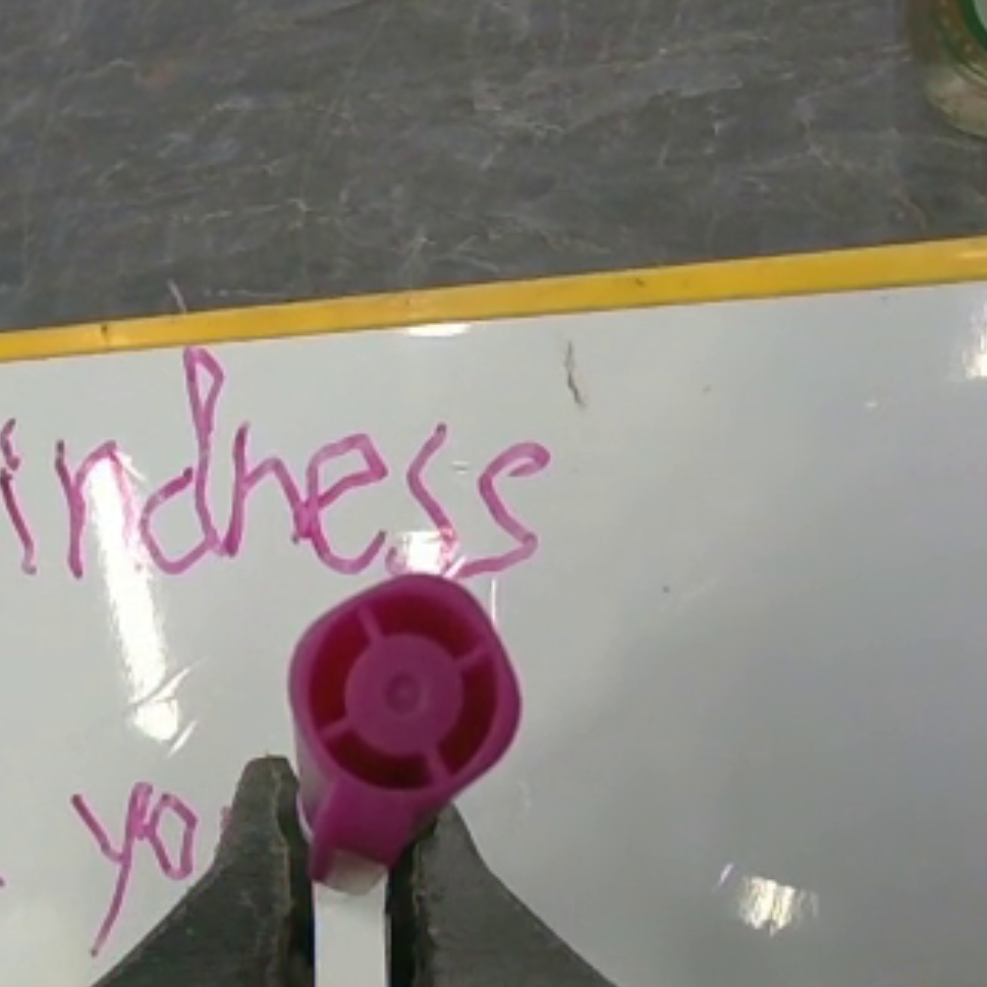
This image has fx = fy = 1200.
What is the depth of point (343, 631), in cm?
7.1
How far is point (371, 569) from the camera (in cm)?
21.1
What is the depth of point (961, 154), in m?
0.348
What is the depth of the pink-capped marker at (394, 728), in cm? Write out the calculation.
Actual size ≈ 1.4 cm
Edge pixels: (297, 738), (516, 717)
Size in the image = √((516 - 297)² + (738 - 717)²) = 220 px
Distance from the camera = focal length × actual size / size in the image = 1200 × 1.4 / 220 = 7.6 cm
